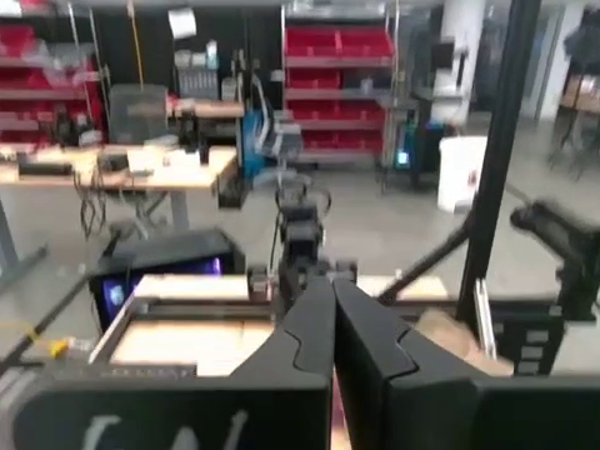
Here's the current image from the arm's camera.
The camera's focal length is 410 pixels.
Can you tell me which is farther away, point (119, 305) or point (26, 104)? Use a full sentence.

Between point (119, 305) and point (26, 104), the more distant from the lens is point (26, 104).

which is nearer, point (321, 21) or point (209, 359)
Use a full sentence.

Between point (209, 359) and point (321, 21), the nearer to the camera turns out to be point (209, 359).

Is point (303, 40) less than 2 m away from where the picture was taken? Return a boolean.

False

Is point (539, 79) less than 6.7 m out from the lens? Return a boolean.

True

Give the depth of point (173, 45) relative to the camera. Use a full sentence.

From the lens, point (173, 45) is about 4.72 m away.

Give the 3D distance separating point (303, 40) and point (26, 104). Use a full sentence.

The Euclidean distance from point (303, 40) to point (26, 104) measures 3.26 m.

